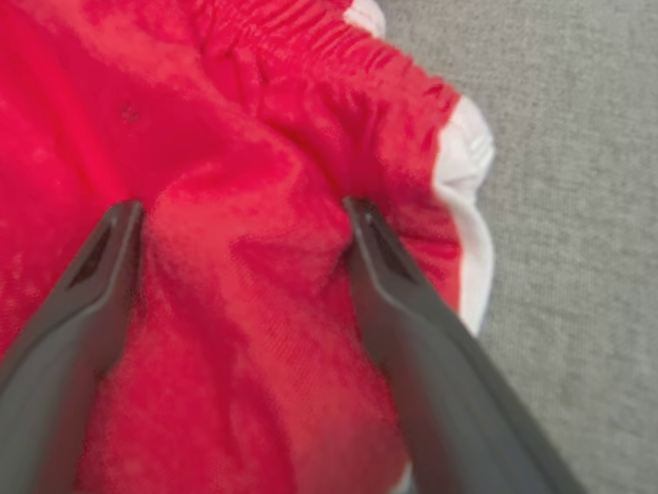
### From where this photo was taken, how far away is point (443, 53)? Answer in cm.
13.5

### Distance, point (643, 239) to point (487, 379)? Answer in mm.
62

